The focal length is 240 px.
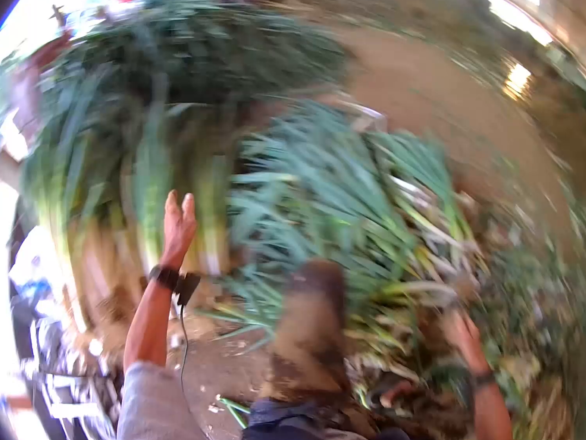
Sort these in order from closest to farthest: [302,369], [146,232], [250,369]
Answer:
[302,369] → [146,232] → [250,369]

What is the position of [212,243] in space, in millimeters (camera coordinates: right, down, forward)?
(-291, 82, 835)

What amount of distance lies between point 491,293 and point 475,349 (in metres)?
0.750

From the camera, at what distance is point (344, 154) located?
81.8 centimetres

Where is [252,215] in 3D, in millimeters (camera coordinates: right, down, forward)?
(-148, -15, 869)

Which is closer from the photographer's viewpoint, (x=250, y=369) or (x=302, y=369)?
(x=302, y=369)

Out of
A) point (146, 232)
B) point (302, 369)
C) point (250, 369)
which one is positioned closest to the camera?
point (302, 369)

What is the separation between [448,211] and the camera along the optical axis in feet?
2.619

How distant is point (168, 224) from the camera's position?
1.443 ft

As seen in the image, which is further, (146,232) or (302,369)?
(146,232)

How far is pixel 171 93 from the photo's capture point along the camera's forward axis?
3.145 feet

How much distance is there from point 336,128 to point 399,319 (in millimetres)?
811

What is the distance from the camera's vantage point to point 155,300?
0.347 m

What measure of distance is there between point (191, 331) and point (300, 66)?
4.638 ft

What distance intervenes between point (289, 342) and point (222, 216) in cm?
57.2

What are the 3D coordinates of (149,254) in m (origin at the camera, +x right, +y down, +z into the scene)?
(-0.450, 0.103, 0.648)

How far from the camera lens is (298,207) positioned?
2.689ft

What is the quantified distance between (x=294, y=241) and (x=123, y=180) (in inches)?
25.08

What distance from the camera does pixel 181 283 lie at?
44.2 cm

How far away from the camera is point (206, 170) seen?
847 mm

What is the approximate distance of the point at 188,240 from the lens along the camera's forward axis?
1.456 ft

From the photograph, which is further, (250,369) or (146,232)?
(250,369)

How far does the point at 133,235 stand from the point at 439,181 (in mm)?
1108
